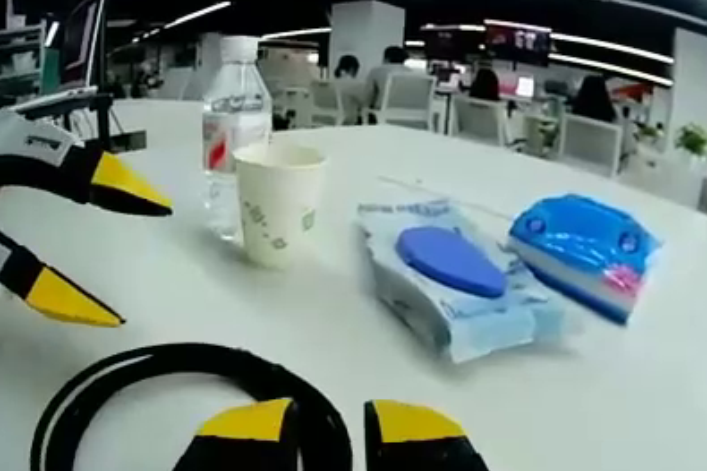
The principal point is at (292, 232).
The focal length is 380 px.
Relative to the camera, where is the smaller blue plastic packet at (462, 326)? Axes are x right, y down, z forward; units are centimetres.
(7.0, 4.8, 18.7)
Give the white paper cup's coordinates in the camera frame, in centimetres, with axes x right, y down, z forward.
(-3.2, -4.2, 25.3)
